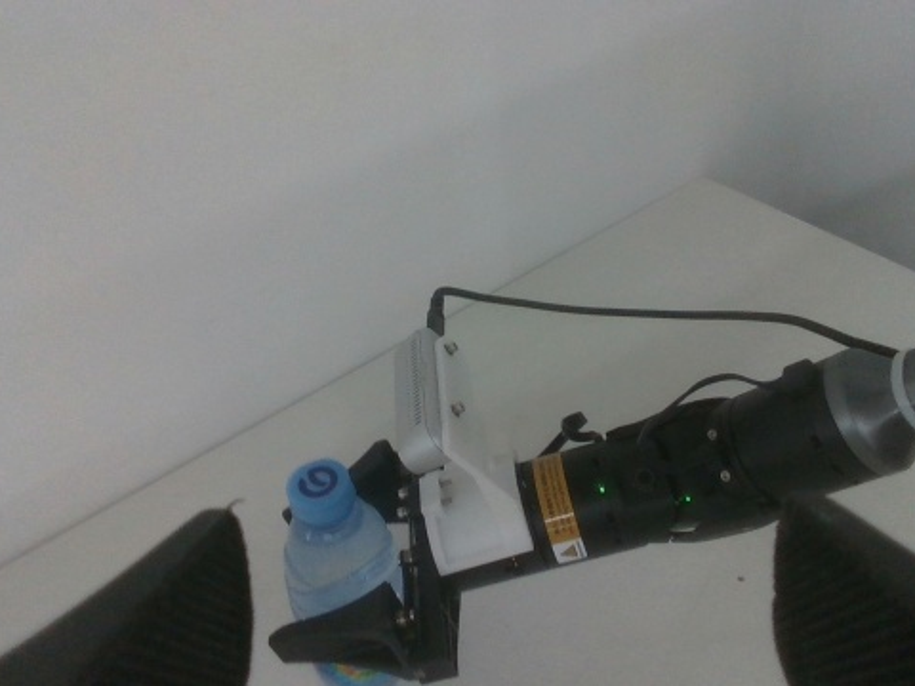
Compared with the bottle, the jaws are further to the right in the image.
Keeping the gripper fixed, to line up with it the cap @ (319, 484) would have to be pushed in this view to the right.
